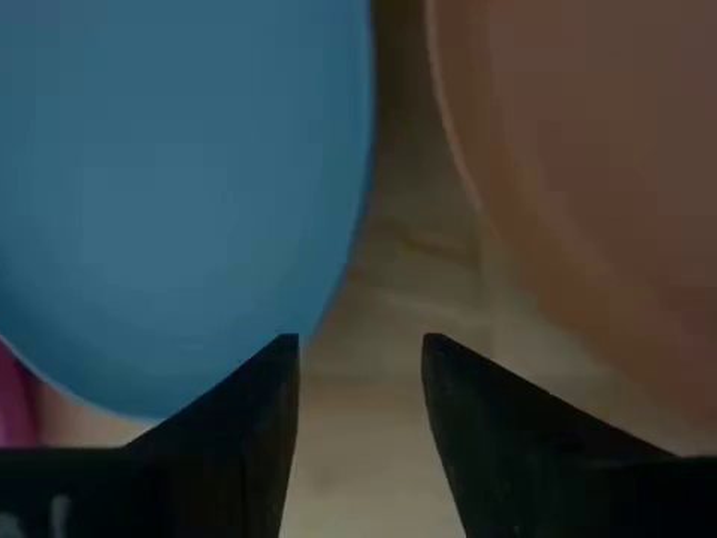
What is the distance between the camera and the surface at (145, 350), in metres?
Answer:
0.178
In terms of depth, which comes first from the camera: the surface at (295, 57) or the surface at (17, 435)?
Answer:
surface at (295, 57)
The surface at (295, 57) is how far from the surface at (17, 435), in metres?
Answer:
0.236
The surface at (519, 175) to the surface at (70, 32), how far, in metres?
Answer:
0.160
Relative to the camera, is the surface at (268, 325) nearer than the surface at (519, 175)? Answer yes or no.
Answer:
No
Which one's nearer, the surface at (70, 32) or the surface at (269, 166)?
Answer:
surface at (269, 166)
